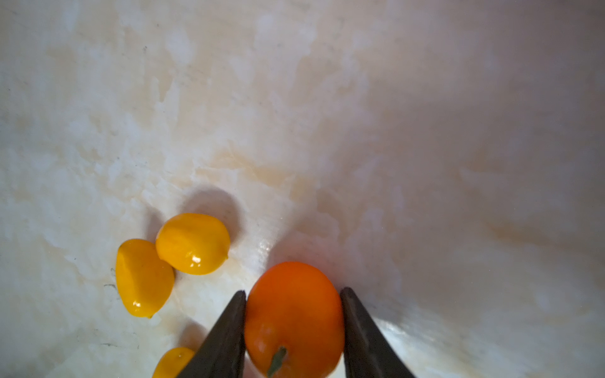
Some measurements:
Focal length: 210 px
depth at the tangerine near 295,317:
0.07m
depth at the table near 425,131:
0.08m
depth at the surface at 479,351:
0.08m
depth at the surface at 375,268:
0.09m
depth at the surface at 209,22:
0.10m
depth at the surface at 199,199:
0.11m
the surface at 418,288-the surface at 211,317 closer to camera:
the surface at 418,288
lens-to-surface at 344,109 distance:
0.08m
